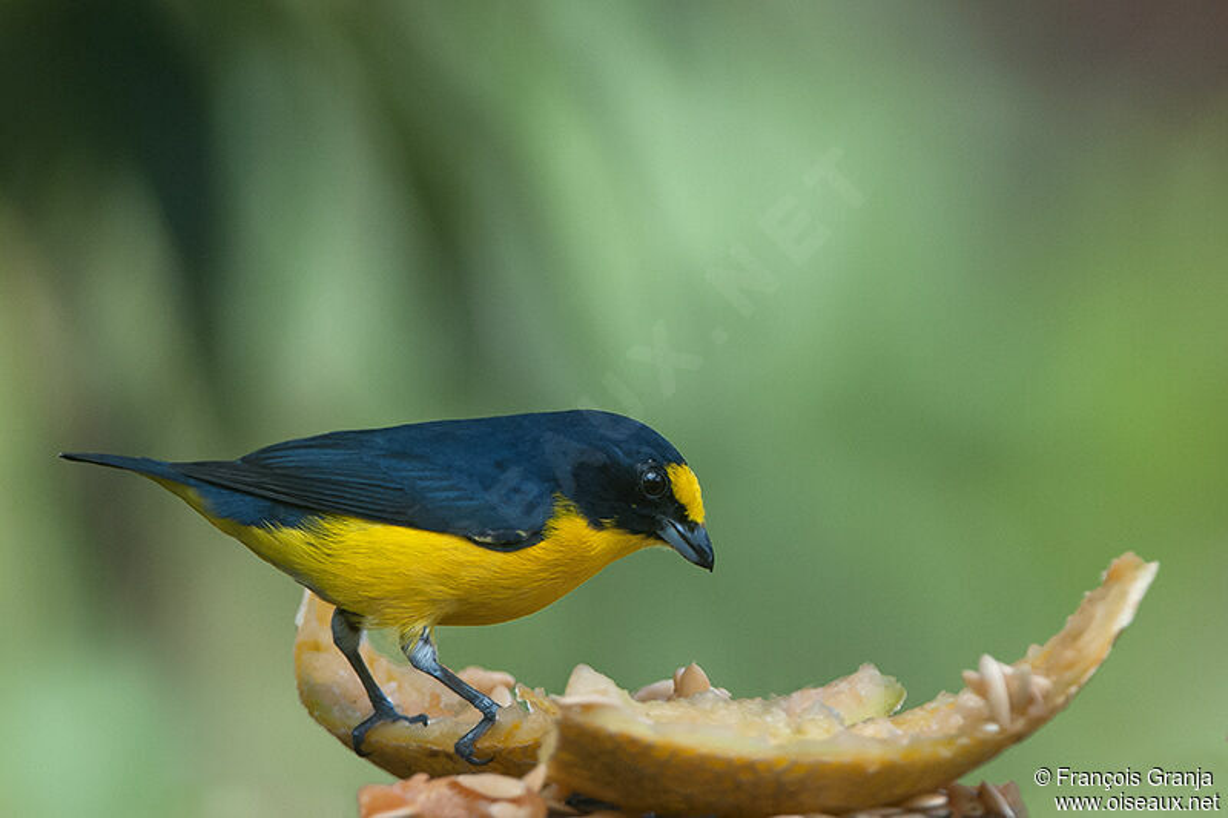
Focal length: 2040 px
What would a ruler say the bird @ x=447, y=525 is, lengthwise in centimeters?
Roughly 11.2 centimeters
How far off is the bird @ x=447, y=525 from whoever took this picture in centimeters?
Roughly 35.4 centimeters
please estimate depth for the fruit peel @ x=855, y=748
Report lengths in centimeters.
Roughly 29.3 centimeters
